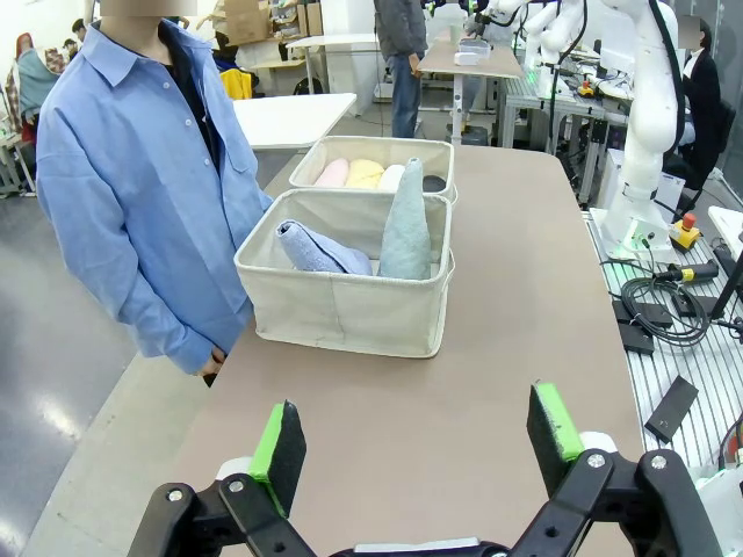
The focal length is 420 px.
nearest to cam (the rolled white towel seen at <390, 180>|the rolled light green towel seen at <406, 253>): the rolled light green towel
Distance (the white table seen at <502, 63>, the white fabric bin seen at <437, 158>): 196.6 centimeters
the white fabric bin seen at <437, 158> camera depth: 83.4 centimeters
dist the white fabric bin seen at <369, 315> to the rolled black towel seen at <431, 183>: 38.7 centimeters
